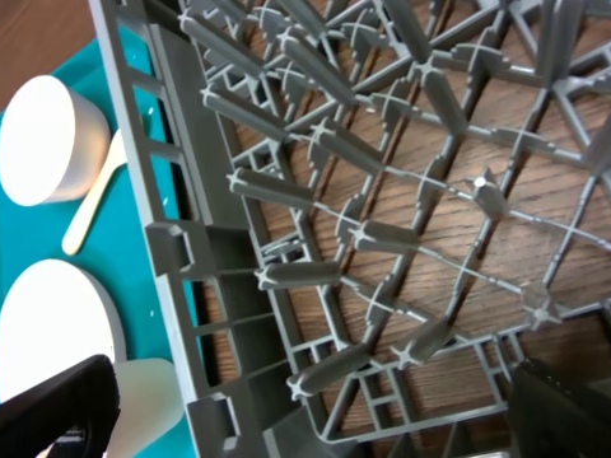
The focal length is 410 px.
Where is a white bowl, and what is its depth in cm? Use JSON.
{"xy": [54, 131], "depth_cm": 36.2}
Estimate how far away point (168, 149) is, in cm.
25.9
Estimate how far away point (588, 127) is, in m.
0.216
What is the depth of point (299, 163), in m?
0.297
